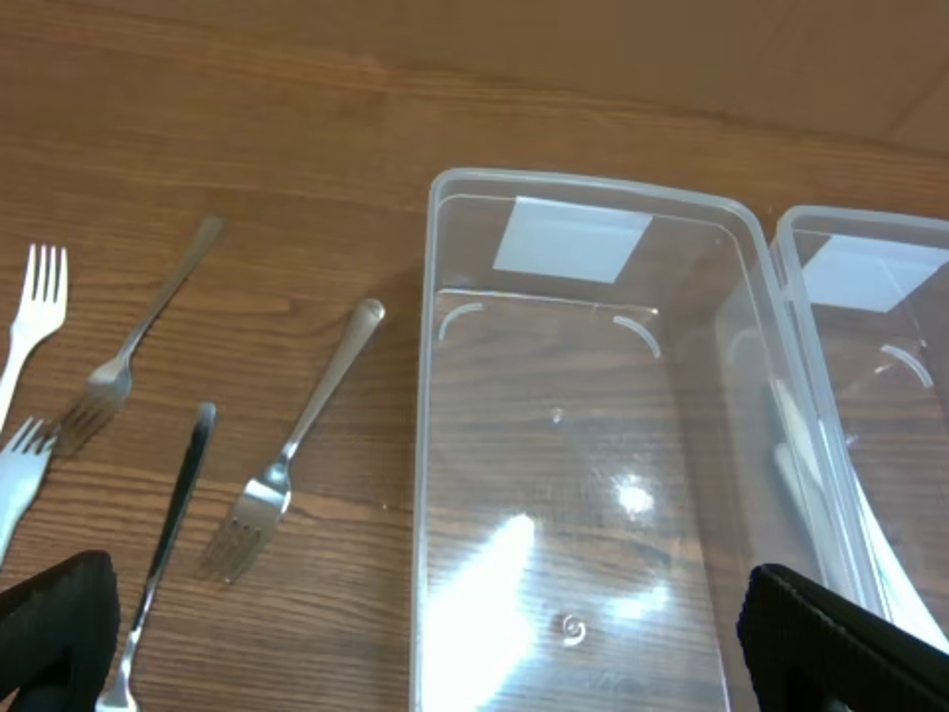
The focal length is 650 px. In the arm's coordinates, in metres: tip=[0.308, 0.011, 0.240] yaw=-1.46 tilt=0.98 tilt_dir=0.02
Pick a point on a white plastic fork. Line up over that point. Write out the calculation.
White plastic fork: at (42, 307)
Going straight down, the gripper lands at: (360, 679)
Error right in the picture ≈ -0.202 m
Error up in the picture ≈ 0.196 m
Picture right, in the arm's axes = (cos(yaw), sin(yaw)) = (cos(-1.46), sin(-1.46)) = (0.111, -0.994)
Picture up, in the arm's axes = (-sin(yaw), cos(yaw)) = (0.994, 0.111)
Move = error right · picture right + error up · picture up = -0.202 · (0.111, -0.994) + 0.196 · (0.994, 0.111) = (0.172, 0.223) m
New position = tip + move = (0.308, 0.011) + (0.172, 0.223) = (0.480, 0.234) m
Distance to move = √(0.172² + 0.223²) = 0.282 m
Lined up before the move (within 0.02 m)? 0.282 ≥ 0.02, so no
